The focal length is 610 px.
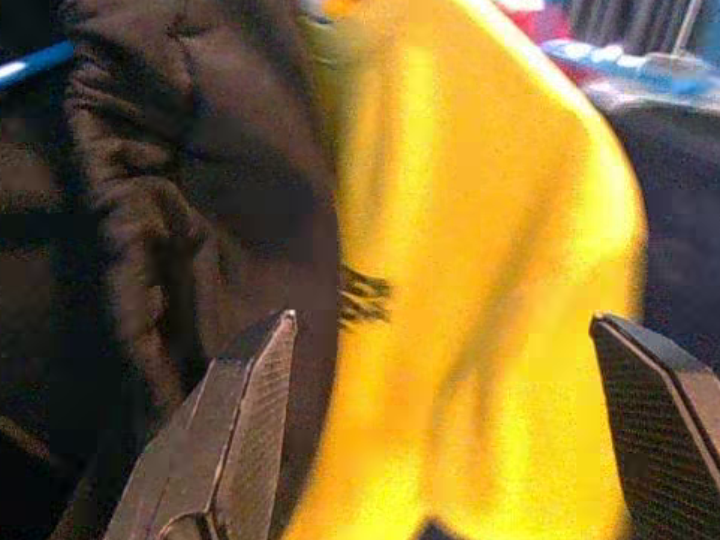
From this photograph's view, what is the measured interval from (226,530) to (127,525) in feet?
0.04

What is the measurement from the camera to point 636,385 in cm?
9.5

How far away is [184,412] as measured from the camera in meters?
0.08

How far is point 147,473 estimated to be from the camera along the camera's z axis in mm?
74

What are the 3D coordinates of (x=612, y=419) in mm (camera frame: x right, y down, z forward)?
(45, 27, 106)

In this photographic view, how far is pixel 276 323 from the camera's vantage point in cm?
10.4

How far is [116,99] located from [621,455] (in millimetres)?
140

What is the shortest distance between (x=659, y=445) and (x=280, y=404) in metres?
0.06

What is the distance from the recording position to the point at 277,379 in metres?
0.10

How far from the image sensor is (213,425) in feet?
0.26

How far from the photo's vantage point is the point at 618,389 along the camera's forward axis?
10.3cm

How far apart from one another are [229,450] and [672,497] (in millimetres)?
61

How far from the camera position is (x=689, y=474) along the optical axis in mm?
78

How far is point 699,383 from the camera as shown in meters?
0.08

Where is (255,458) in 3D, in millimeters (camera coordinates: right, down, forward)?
(-15, 27, 87)

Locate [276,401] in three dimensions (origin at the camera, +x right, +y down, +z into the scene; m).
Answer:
(-0.014, 0.021, 0.099)
